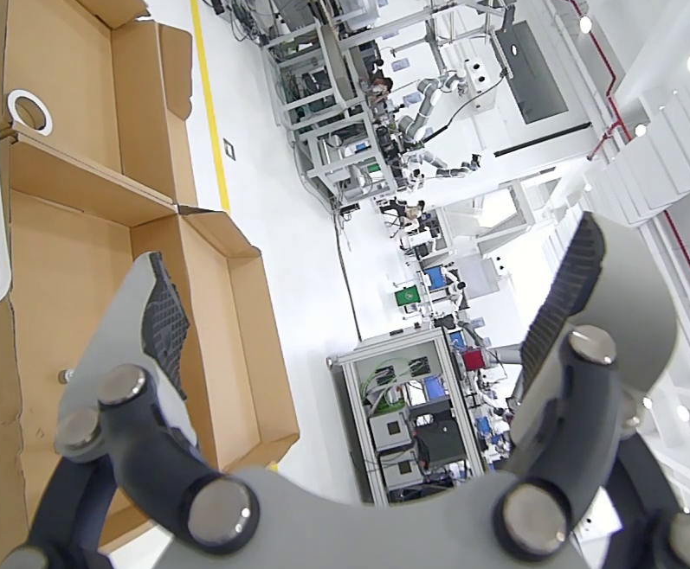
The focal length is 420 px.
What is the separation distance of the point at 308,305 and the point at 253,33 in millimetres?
2456

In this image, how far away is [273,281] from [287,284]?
0.689 feet

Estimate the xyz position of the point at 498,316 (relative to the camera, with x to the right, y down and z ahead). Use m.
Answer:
(2.274, 0.501, 6.222)

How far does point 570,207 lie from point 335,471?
518.9 centimetres

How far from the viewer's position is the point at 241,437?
0.609m

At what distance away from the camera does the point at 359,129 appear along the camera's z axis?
4011 mm

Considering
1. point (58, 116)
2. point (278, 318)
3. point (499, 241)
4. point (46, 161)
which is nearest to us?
point (46, 161)

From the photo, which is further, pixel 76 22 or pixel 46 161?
pixel 76 22

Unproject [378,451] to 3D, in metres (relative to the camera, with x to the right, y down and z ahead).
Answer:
(0.220, 1.159, 3.034)

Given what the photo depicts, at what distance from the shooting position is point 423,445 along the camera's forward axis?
3356 mm

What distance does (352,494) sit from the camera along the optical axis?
2973 mm

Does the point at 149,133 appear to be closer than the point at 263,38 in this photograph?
Yes

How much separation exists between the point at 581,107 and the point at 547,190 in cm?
131.0

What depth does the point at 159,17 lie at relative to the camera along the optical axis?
2.133m

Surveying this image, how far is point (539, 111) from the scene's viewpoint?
5543 mm

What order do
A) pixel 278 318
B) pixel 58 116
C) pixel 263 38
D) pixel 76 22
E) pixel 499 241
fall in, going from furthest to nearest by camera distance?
pixel 499 241 > pixel 263 38 > pixel 278 318 > pixel 76 22 > pixel 58 116

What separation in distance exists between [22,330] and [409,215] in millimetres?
6087

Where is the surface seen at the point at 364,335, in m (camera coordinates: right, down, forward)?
(0.164, 0.515, 4.343)

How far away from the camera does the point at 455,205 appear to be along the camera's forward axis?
20.219 feet

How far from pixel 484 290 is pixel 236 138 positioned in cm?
461.9

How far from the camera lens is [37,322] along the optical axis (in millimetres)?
392

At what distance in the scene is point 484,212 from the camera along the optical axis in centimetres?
609.8

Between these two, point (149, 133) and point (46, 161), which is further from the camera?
point (149, 133)
